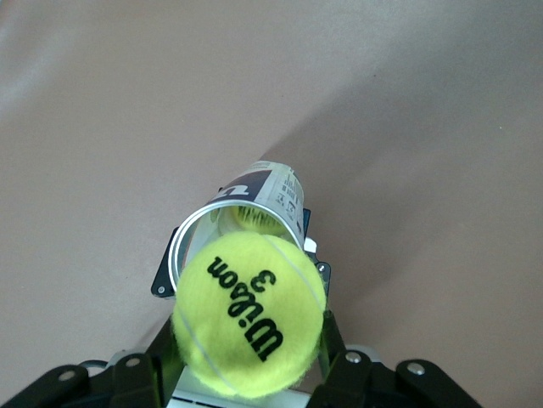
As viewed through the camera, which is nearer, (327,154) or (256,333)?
(256,333)

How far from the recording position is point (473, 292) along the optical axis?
38.4 centimetres

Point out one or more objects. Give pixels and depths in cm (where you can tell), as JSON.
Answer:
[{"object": "ball can", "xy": [245, 209]}, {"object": "yellow tennis ball", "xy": [249, 327], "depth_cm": 12.4}]

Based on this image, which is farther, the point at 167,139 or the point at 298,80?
the point at 167,139

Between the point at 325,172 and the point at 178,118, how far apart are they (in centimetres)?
17.5

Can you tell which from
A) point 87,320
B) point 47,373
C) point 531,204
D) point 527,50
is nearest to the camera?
point 47,373

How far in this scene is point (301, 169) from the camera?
36.9 centimetres

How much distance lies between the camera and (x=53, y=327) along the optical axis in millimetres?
447

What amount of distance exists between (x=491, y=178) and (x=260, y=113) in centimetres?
26.1

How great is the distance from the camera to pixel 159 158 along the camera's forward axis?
14.92 inches

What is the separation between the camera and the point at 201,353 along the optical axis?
12.4 centimetres

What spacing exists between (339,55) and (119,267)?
36.2 centimetres

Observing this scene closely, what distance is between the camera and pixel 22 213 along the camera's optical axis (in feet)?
1.34

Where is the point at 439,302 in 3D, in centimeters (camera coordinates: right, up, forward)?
(19.9, -11.6, 39.1)

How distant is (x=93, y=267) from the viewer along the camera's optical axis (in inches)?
16.53

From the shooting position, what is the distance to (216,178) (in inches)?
14.92

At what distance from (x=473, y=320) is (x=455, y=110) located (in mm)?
248

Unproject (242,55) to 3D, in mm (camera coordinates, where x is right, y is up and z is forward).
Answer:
(-33, 158, 346)
